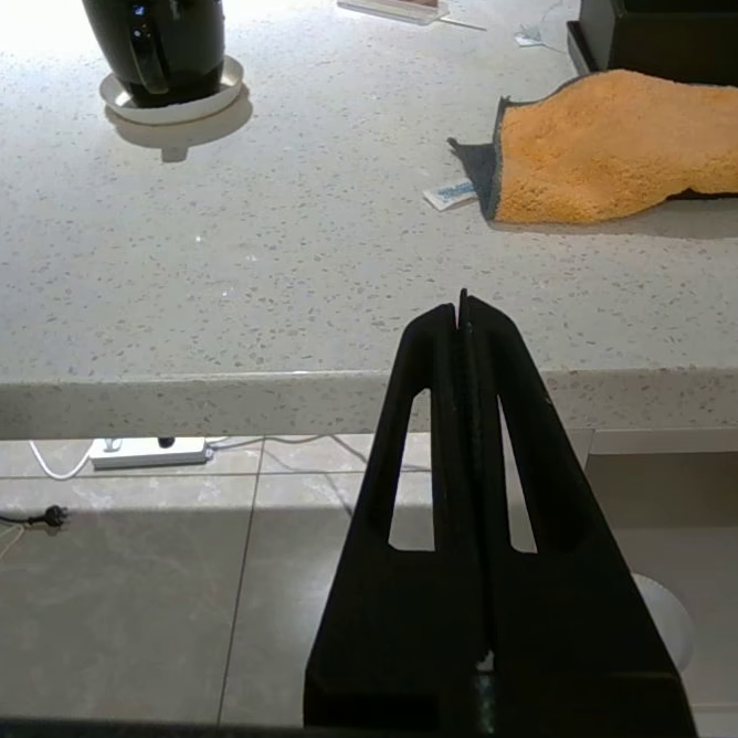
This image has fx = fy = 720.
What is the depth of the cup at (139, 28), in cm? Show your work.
Real size ≈ 8.2 cm
Opposite edges: (93, 31), (222, 25)
Apparent size = √((222 - 93)² + (31 - 25)²) = 129 px
Depth = focal length · real size / apparent size = 720 · 8.2 / 129 = 45.8 cm
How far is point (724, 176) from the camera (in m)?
0.37
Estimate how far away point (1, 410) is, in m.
0.32
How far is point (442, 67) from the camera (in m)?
0.55
